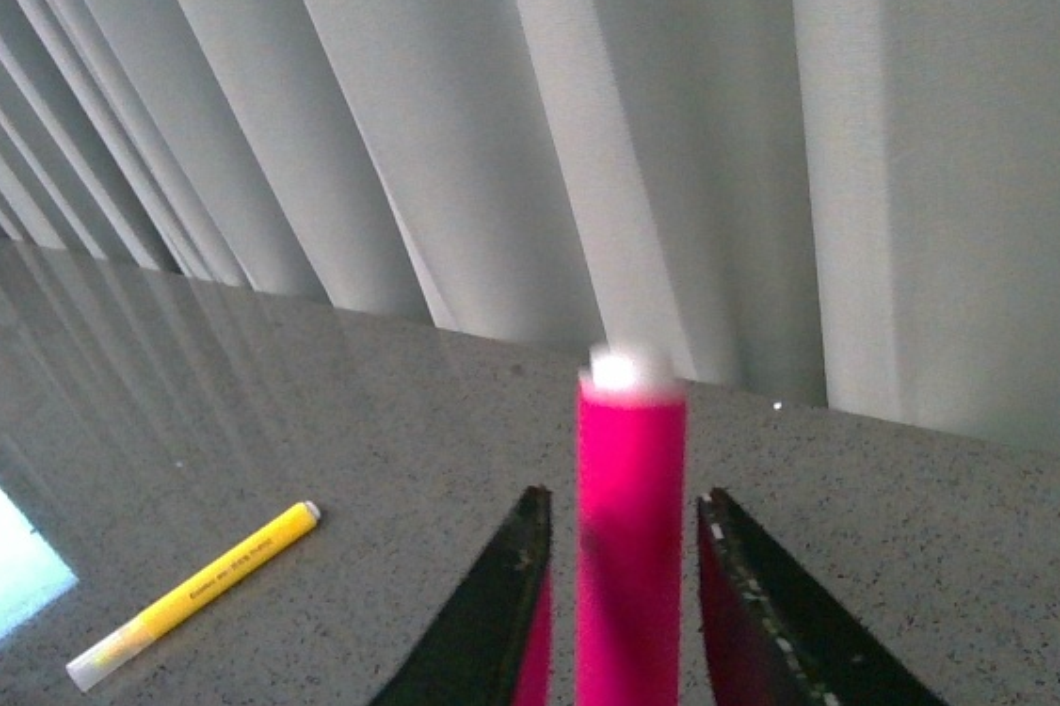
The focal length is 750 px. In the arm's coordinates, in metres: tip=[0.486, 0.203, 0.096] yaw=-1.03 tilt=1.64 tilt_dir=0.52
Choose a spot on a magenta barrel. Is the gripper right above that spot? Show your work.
Magenta barrel: at (627, 593)
Where the gripper would land: (605, 508)
Offset right in the picture ≈ 0.002 m
Offset up in the picture ≈ -0.009 m
Picture right, in the arm's axes = (cos(yaw), sin(yaw)) = (cos(-1.03), sin(-1.03)) = (0.515, -0.857)
Picture up, in the arm's axes = (-sin(yaw), cos(yaw)) = (0.857, 0.515)
Move = offset right × picture right + offset up × picture up = 0.002 × (0.515, -0.857) + (-0.009) × (0.857, 0.515) = (-0.007, -0.006) m
Target = tip + move = (0.486, 0.203) + (-0.007, -0.006) = (0.479, 0.197) m
Length of the move = √((-0.007)² + (-0.006)²) = 0.009 m
Lined up (within 0.02 m)? 0.009 < 0.02, so yes
